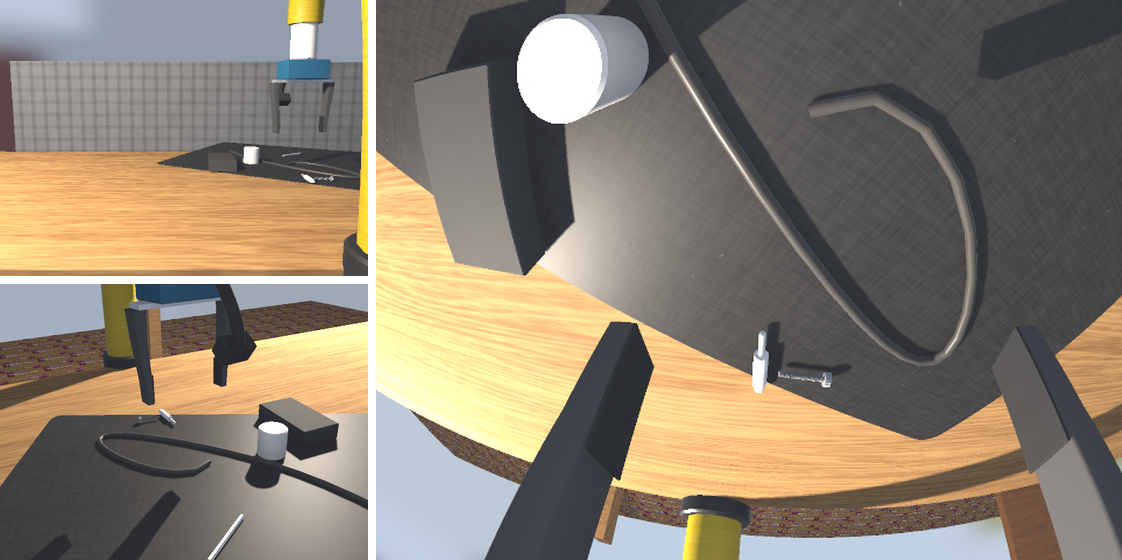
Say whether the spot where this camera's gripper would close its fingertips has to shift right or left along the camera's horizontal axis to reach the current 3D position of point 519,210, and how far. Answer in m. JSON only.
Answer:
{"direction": "left", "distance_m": 0.132}

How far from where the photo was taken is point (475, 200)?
137 millimetres

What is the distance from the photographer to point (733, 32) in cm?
11.1

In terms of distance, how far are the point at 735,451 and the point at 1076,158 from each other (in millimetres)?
323

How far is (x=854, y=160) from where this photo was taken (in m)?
0.136

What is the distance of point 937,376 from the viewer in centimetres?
21.1

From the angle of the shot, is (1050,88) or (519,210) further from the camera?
(519,210)

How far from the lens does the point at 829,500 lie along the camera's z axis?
0.366 metres

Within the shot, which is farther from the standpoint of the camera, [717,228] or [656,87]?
[717,228]

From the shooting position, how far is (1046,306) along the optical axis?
0.551 feet

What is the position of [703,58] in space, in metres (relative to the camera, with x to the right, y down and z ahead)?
(-0.019, -0.083, 0.118)

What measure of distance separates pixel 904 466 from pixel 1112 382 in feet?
0.774

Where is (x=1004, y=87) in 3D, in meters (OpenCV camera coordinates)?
(0.101, -0.080, 0.106)

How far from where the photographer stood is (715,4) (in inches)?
4.14

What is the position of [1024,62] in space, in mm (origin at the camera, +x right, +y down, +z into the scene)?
(109, -90, 97)

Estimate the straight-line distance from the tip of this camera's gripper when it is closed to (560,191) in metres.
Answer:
0.146

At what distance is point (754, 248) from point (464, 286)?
0.218 m

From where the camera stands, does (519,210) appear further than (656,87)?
Yes

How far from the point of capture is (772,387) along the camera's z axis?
0.231 metres

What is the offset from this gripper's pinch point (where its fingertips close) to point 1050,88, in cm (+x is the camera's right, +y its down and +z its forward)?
(10.5, -10.2, 1.3)

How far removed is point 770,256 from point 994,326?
14.3cm

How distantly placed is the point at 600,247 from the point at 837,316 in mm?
129

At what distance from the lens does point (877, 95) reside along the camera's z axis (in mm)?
115

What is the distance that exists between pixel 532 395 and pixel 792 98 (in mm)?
319
